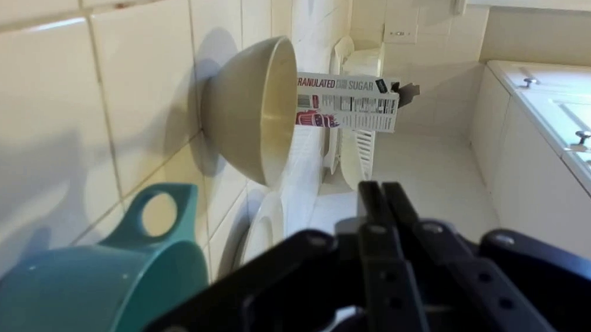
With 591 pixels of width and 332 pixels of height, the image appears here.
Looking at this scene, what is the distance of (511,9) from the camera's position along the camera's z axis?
1381mm

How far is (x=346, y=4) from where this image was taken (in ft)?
4.407

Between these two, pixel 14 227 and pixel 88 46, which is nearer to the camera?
pixel 14 227

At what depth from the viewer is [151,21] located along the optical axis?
10.04 inches

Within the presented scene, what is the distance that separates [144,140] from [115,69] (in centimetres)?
5.2

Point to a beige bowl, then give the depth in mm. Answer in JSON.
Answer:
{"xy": [244, 108], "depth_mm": 305}

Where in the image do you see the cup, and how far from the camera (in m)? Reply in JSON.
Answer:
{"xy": [63, 308], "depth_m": 0.155}

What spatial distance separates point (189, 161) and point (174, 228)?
151 mm

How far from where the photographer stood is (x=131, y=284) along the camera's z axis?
156 mm

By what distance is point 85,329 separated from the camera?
0.147 metres

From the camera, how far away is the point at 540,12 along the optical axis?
1369 millimetres

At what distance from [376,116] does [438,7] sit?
3.089 ft

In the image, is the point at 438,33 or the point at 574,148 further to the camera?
the point at 438,33

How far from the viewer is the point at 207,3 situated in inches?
12.87

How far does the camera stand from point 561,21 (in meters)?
1.366

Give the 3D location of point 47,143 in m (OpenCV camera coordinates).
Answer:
(-0.106, -0.010, 0.188)

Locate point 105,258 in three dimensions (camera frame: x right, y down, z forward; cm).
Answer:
(-7.5, 3.7, 17.3)

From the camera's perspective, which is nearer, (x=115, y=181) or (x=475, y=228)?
(x=115, y=181)

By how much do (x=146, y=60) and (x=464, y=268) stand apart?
0.717 ft
